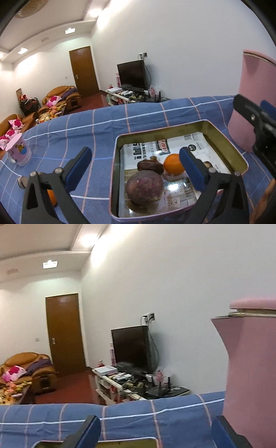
Note to self: check how much farther the surface at column 165, row 311 is from the camera than the surface at column 96, row 422. [metres]
Around 1.39m, I think.
If I'm looking through this camera, how far away is the surface at column 70, row 304? [metres]
Looks like 4.25m.
I need to know: is the surface at column 119, row 307 nearer the camera than the television at pixel column 132, row 347 is? (Y/N)
N
Pick the nearer of the surface at column 226, row 284 and the surface at column 131, row 380.
The surface at column 226, row 284, it seems.
